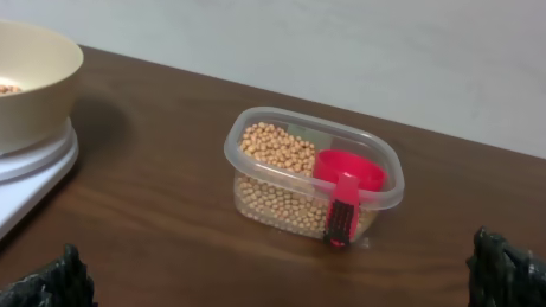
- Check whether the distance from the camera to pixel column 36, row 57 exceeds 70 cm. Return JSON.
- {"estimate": false}
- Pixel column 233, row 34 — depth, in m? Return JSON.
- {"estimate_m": 0.57}
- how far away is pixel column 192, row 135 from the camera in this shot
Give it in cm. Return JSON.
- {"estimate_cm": 46}
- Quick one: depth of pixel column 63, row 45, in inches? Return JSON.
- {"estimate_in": 14}
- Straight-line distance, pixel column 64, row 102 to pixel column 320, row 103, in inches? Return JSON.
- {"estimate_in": 16}
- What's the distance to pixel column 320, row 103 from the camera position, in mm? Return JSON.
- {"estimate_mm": 616}
